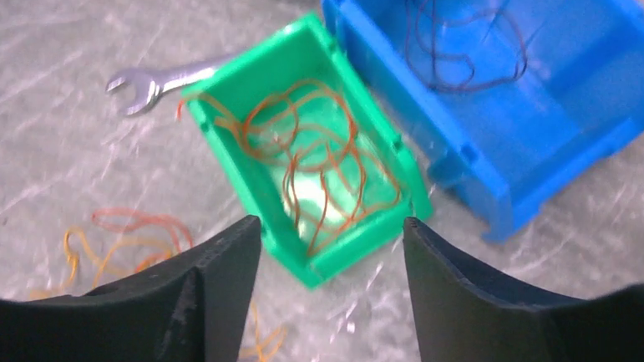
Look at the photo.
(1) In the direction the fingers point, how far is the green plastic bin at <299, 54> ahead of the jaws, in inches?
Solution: Roughly 7.5 inches.
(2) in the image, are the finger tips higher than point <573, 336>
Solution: Yes.
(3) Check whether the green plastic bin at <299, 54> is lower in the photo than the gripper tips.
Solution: No.
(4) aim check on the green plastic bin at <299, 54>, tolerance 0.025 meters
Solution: No
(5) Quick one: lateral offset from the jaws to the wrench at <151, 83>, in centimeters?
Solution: It's 18.4 centimeters left.
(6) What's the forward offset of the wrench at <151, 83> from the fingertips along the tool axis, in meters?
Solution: 0.216 meters more.
